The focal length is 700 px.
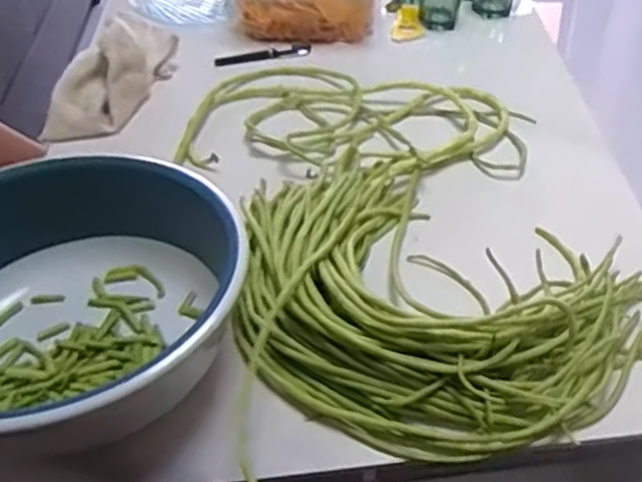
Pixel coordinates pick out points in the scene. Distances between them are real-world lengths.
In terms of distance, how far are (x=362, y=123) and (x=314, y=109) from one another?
7.3 cm

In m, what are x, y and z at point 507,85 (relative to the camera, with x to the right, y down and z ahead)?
(0.373, -0.307, 1.358)

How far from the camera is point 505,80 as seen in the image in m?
1.353

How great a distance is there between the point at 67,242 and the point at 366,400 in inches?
14.05

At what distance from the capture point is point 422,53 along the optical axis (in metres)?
1.309

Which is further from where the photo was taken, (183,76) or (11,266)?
(183,76)

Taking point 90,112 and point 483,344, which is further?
point 90,112

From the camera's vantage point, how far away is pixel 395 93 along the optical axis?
955 mm

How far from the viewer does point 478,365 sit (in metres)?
0.570

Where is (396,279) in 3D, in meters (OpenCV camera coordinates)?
(0.080, 0.039, 0.712)

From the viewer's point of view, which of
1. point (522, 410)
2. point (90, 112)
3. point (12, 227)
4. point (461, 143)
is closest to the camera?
point (522, 410)

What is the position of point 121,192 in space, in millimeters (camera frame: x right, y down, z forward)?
(-198, -48, 781)

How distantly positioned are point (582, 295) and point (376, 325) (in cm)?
21.2

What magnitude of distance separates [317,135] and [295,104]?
0.317 ft

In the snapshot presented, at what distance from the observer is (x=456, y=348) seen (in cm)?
58.1

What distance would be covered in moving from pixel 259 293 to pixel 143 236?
18.6 centimetres

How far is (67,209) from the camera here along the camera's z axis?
75.3cm

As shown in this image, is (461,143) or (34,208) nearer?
(34,208)

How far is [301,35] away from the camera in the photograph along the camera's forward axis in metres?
1.076

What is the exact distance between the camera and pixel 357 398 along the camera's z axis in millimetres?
605

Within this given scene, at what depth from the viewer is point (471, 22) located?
51.08 inches

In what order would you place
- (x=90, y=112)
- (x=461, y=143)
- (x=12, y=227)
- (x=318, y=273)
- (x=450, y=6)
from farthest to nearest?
(x=450, y=6) → (x=90, y=112) → (x=461, y=143) → (x=12, y=227) → (x=318, y=273)

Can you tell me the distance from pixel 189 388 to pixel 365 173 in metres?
0.333
